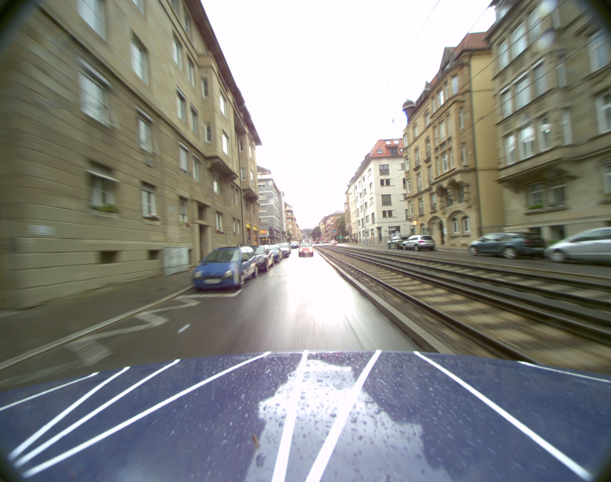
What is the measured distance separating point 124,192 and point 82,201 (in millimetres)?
1731

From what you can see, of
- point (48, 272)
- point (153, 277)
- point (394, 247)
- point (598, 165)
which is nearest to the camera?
point (48, 272)

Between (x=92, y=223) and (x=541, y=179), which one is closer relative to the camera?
(x=92, y=223)

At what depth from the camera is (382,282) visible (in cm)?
838

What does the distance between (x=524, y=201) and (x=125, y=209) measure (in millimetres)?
24279

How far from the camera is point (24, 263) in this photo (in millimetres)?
5143

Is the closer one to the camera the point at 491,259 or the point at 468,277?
the point at 468,277

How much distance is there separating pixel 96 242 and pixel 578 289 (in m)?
13.9

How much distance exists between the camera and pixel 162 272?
9957 millimetres

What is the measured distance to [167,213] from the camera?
10.6m

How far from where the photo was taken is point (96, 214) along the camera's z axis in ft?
22.5

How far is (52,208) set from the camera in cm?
577

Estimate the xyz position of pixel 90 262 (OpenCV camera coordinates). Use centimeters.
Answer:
(-673, 60, 668)

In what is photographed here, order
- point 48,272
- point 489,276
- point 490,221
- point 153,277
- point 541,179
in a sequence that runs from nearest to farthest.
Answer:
point 48,272 < point 489,276 < point 153,277 < point 541,179 < point 490,221

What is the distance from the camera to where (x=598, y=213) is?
1184 centimetres

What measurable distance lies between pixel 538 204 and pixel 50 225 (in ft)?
83.2

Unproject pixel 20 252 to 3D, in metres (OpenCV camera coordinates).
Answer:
(-6.77, 0.21, 5.08)

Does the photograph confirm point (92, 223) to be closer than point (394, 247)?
Yes

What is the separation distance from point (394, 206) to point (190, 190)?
43.9 m

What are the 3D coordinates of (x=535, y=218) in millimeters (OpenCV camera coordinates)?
(16114, -1774, 15131)

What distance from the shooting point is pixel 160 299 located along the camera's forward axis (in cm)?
641

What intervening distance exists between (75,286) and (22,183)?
2.89m

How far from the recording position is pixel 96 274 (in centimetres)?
686
